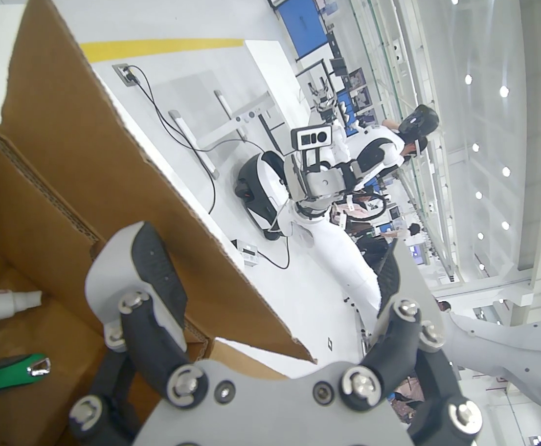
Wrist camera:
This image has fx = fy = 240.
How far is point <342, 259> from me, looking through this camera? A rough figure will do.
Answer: Roughly 50 cm
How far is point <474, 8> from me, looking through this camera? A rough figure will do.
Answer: Roughly 466 cm
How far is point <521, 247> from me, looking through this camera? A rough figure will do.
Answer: Roughly 532 cm
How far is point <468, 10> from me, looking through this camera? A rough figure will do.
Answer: Roughly 477 cm
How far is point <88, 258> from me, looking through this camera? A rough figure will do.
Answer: Roughly 18 cm
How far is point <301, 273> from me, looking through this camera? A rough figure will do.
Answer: Roughly 256 cm
